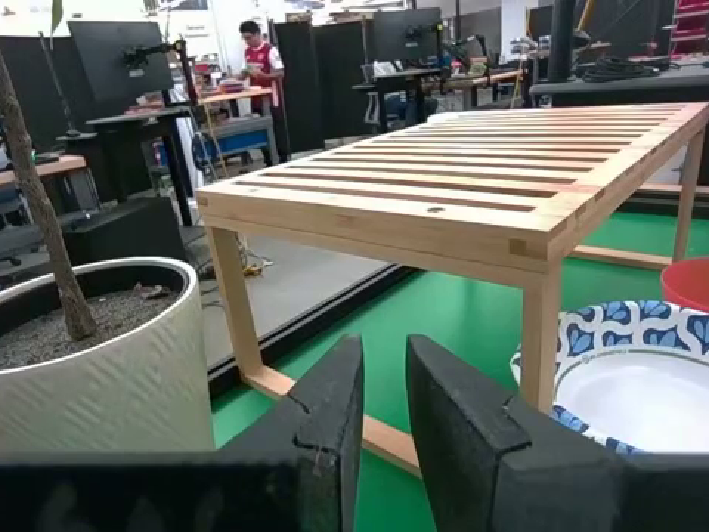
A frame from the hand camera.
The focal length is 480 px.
(1) Okay, pixel <536, 284> versus pixel <448, 129>: which one's closer to the camera? Tell me briefly.
Solution: The nearer one is pixel <536, 284>.
(2) How far do you reckon pixel <79, 327> is from pixel <169, 166>? Tell me briefly.
Solution: 3.414 metres
(3) Tell me how far into the scene pixel <660, 358> sits, measured from the camera. Tell me briefly.
Solution: 0.352 metres or so.
